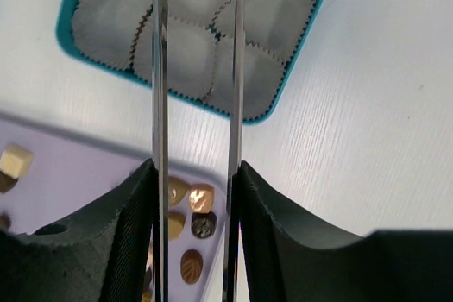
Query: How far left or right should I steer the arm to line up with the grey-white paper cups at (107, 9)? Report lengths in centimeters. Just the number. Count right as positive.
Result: -8.4
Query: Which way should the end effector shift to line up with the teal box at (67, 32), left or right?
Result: left
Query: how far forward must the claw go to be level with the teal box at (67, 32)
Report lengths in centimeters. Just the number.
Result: 15.4
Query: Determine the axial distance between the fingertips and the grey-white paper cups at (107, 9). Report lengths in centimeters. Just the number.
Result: 19.2
